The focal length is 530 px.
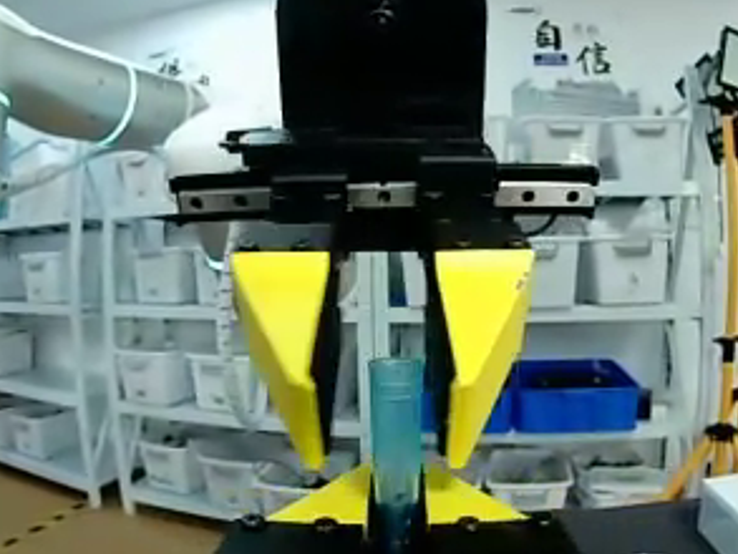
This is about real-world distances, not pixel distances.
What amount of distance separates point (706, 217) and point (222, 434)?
215.1cm

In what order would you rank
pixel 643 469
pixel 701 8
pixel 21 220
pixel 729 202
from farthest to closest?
pixel 21 220 → pixel 701 8 → pixel 643 469 → pixel 729 202

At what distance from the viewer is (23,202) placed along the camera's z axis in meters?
2.389

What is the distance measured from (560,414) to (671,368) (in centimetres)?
75.6

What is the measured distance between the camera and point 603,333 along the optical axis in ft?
6.999

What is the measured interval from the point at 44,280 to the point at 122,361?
0.629m

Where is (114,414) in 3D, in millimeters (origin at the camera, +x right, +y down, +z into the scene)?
(-1122, 597, 2090)

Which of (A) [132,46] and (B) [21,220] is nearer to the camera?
(B) [21,220]

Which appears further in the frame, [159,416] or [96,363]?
[96,363]

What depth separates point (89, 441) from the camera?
84.78 inches

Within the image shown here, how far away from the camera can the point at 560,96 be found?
2172 millimetres

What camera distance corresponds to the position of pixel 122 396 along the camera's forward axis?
2.126 metres

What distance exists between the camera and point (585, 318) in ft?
5.312

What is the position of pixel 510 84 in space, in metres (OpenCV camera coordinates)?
(0.631, -0.877, 2.242)

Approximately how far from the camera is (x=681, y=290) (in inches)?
73.20

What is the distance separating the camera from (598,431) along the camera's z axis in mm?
1575

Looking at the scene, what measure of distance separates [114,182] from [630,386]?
2.225 m

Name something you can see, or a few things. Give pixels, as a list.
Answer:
- test tube (391, 419)
